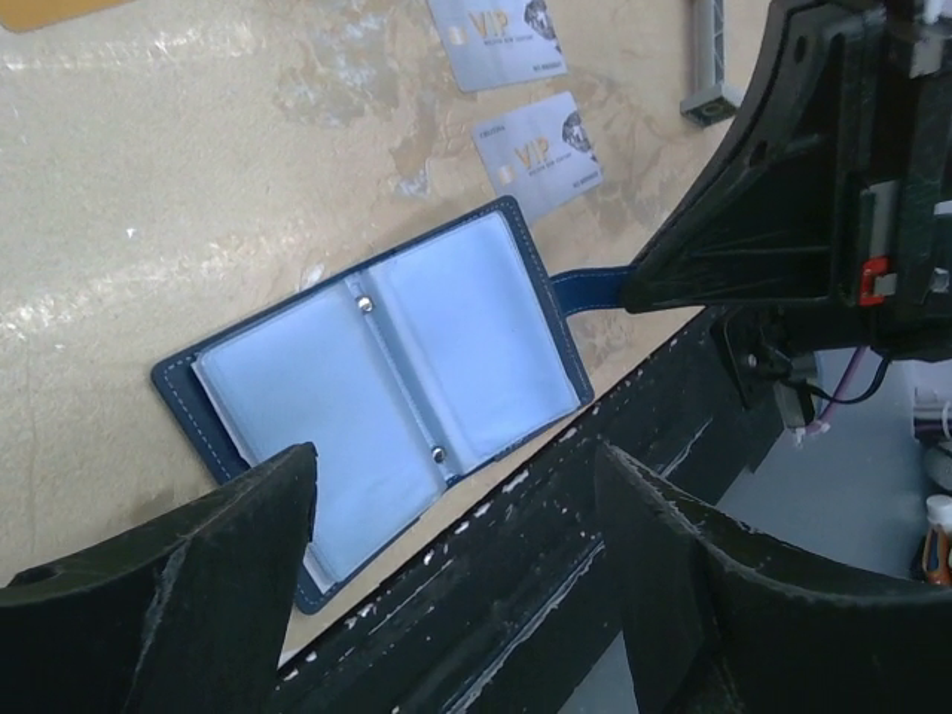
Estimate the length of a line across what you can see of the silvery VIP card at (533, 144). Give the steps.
Real size ≈ 5.2 cm
Edge pixels: (519, 108), (557, 204)
Apparent size = √((557 - 519)² + (204 - 108)²) = 103 px
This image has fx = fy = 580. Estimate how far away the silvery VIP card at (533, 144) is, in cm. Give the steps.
Distance = focal length × real size / apparent size = 580 × 5.2 / 103 = 29.3 cm
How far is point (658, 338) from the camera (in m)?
0.36
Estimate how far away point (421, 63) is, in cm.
26.1
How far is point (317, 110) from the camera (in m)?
0.23
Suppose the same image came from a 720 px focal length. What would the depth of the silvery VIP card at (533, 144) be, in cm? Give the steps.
Distance = focal length × real size / apparent size = 720 × 5.2 / 103 = 36.3 cm
